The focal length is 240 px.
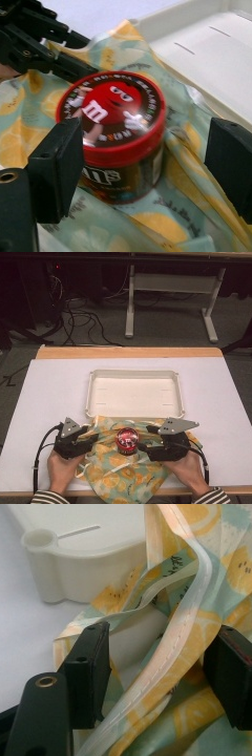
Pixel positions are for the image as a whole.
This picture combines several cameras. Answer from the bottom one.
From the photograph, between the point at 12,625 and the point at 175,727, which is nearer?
the point at 175,727

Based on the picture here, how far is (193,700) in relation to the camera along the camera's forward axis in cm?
8.4

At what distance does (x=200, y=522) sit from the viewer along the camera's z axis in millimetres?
89

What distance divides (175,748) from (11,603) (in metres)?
0.115

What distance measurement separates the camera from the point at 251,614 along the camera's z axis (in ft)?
0.335

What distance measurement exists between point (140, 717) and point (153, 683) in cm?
1.1

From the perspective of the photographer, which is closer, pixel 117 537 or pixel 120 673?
pixel 120 673

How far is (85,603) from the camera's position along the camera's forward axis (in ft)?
0.458

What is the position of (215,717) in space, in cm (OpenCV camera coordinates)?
(3.0, 3.0, 7.9)

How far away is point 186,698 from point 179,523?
6.4 centimetres

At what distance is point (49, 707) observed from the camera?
5.5cm

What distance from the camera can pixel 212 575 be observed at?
84mm

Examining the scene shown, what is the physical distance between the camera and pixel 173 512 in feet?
0.288

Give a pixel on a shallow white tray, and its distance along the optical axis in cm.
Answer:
(66, 557), 10.8 cm

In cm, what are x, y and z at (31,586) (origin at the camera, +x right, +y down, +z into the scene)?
(-5.7, -2.6, 14.6)

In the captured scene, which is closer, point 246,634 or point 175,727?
point 175,727

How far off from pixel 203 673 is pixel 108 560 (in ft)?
0.218

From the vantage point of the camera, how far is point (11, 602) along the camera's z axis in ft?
0.452
